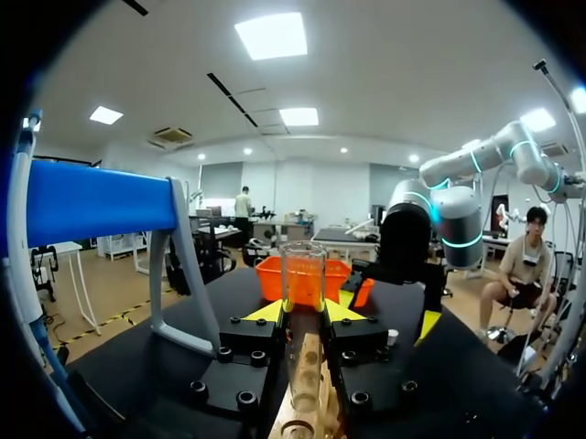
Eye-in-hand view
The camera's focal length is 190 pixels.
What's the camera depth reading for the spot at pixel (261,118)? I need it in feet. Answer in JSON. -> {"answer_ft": 9.7}
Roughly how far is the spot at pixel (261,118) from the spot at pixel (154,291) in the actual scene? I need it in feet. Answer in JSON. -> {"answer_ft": 11.2}
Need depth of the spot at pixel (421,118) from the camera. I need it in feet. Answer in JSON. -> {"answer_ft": 7.8}
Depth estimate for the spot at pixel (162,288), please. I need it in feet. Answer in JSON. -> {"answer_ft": 6.3}
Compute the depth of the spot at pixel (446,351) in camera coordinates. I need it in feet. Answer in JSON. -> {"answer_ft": 0.7}
